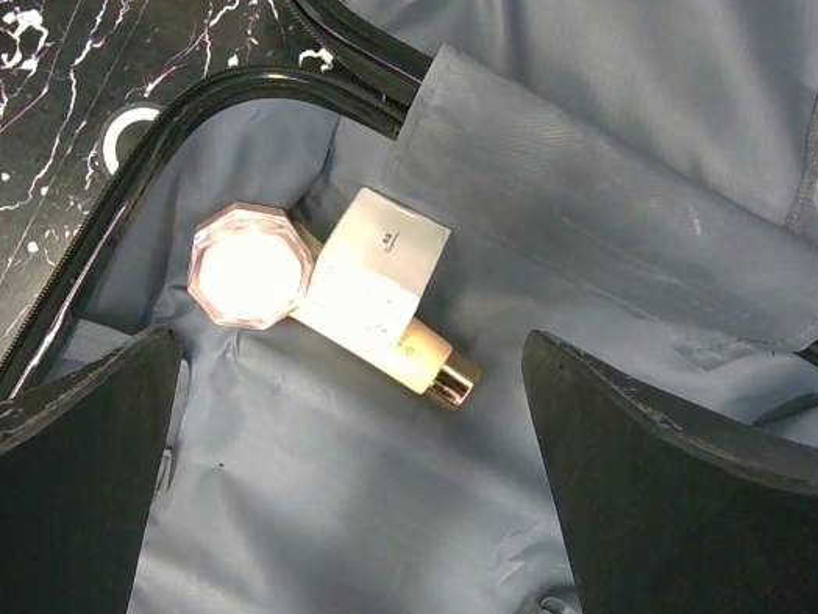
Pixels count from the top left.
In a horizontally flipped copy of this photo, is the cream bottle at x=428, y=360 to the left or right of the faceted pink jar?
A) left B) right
A

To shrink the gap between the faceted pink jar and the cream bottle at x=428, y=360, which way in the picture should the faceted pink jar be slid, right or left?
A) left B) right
B

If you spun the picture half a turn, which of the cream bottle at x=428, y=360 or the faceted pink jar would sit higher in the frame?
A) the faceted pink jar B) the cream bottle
B

